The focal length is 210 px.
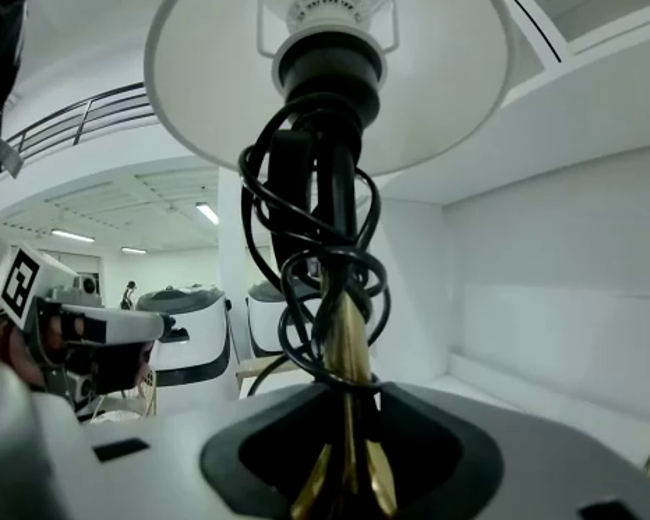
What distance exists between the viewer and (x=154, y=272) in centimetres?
435.4

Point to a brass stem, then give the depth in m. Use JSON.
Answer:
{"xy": [348, 342], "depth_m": 0.096}

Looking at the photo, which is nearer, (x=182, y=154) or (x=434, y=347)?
(x=434, y=347)

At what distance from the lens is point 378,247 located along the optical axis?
45.3 cm

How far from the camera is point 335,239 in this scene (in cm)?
9.6

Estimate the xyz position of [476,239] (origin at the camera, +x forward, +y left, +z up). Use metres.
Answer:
(0.438, -0.365, 0.057)

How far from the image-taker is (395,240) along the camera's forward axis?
1.521 ft

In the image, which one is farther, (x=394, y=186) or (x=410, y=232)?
(x=410, y=232)

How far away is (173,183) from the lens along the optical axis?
2.67 meters

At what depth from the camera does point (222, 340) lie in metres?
1.10

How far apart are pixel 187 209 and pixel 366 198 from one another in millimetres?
3853

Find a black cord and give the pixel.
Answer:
(310, 225)

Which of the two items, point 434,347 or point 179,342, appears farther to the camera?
point 179,342

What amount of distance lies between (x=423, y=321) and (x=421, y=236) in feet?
0.70

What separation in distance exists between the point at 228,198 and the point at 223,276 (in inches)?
28.56

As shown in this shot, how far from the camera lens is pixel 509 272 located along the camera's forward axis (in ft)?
1.16

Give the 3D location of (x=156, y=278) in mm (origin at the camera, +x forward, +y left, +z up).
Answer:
(4363, 4004, -356)

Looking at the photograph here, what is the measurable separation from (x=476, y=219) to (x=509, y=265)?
0.14 metres

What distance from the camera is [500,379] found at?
33.2 cm
